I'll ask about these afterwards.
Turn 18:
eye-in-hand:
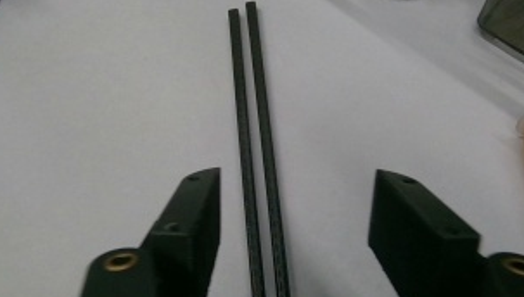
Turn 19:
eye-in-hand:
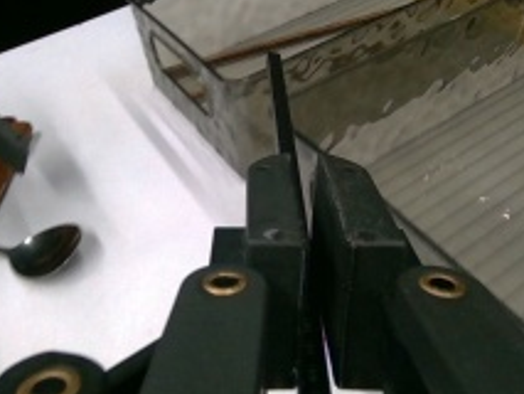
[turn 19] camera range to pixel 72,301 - 11.3 inches.
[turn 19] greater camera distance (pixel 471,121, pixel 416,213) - Pixel 471,121.
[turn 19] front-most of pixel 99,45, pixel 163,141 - Pixel 163,141.
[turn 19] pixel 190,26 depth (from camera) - 16.1 inches.
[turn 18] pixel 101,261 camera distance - 2.6 inches.
